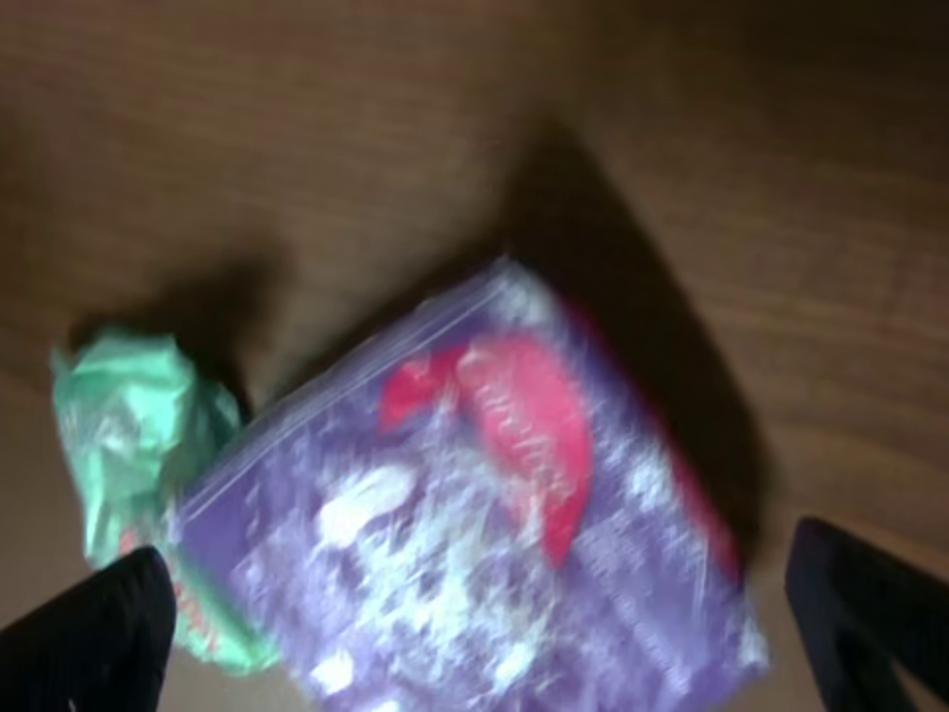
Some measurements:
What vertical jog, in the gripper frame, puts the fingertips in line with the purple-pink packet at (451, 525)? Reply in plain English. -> The gripper's vertical error to the purple-pink packet at (451, 525), expressed in its own frame, is 2.7 cm down.
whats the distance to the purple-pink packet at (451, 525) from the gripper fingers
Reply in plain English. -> From the end effector fingertips to the purple-pink packet at (451, 525) it is 5.4 cm.
